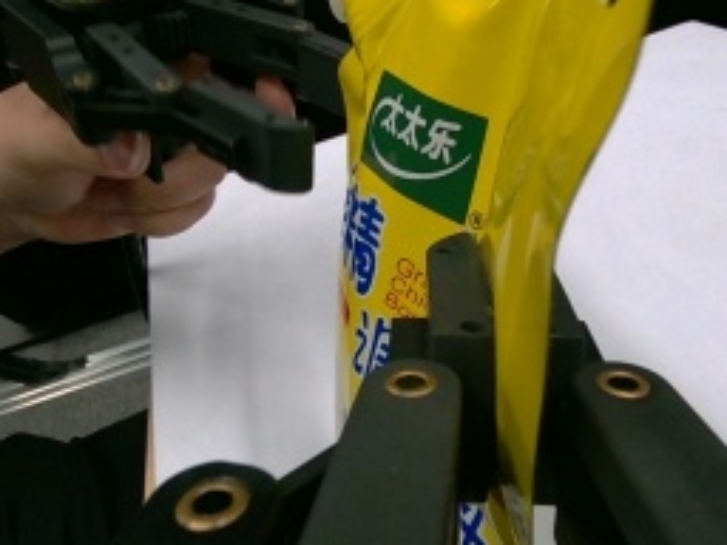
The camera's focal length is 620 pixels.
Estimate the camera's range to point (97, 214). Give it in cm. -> approximately 29 cm
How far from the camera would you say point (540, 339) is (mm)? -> approximately 70 mm
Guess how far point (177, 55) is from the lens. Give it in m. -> approximately 0.24 m
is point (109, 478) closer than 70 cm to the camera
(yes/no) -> yes
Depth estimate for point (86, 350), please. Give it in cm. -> approximately 150 cm
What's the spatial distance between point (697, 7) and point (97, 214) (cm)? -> approximately 137 cm
